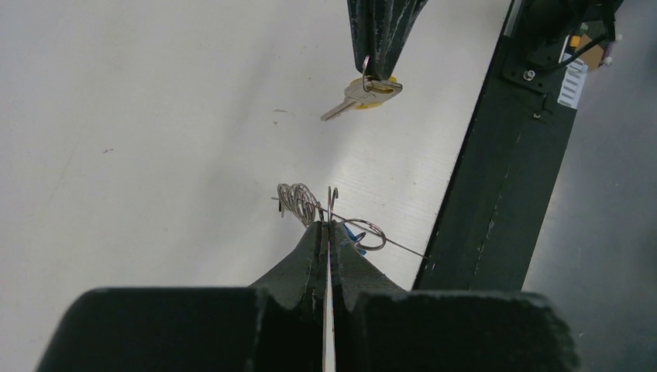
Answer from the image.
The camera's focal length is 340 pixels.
the point at (83, 256) distance to camera = 395 millimeters
the point at (182, 322) distance to camera = 32 millimeters
the point at (484, 21) distance to camera = 451 millimeters
the point at (374, 254) distance to camera = 417 millimeters
the point at (607, 341) distance to camera = 428 millimeters
the point at (232, 239) distance to camera = 408 millimeters
